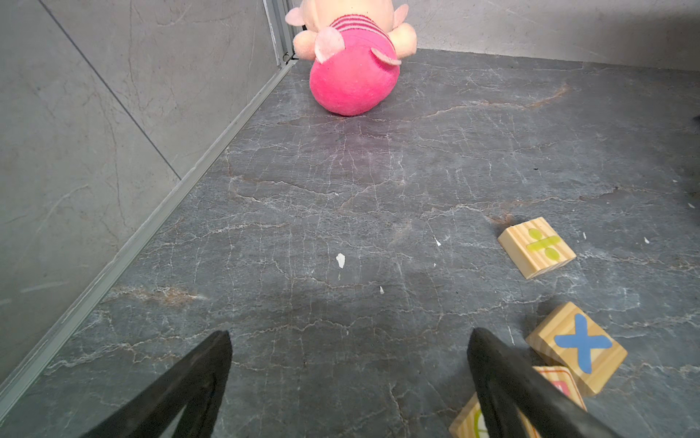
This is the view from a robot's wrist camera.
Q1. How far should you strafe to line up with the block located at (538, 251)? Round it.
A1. Right: 12 cm.

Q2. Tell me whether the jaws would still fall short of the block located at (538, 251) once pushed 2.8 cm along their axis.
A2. Yes.

